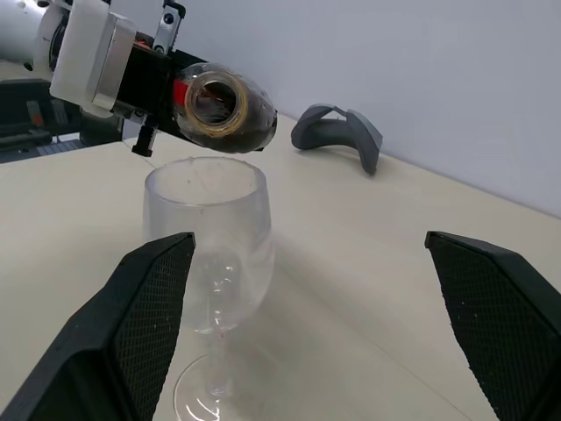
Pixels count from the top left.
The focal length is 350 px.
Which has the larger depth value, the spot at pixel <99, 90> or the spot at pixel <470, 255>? the spot at pixel <99, 90>
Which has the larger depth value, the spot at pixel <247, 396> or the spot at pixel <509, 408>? the spot at pixel <247, 396>
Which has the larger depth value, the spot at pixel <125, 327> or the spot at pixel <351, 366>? the spot at pixel <351, 366>
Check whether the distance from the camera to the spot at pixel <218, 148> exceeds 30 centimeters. nope
